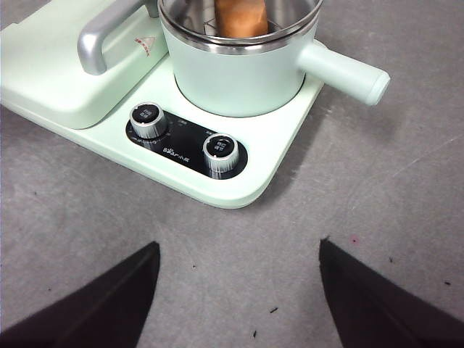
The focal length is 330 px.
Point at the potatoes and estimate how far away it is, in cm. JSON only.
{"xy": [241, 15], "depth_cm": 31.6}
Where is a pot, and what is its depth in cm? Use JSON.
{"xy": [238, 80], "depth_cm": 30.5}
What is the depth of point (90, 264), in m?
0.324
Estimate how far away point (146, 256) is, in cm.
10.7
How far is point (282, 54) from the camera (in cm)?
29.2
